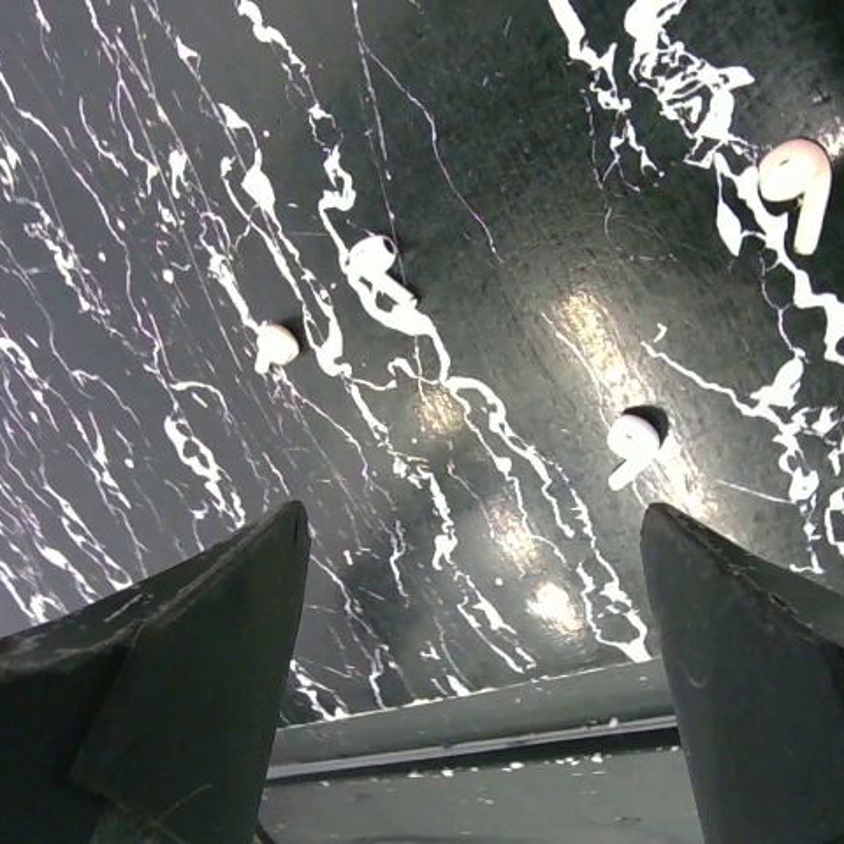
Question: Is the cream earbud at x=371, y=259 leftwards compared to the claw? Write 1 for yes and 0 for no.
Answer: 1

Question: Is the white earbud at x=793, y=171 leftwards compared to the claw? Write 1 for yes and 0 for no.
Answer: 0

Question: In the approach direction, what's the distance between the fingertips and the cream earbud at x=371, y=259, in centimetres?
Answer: 14.2 cm

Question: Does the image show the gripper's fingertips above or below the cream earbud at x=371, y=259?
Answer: below

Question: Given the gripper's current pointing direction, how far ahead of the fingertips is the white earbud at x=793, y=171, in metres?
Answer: 0.097 m

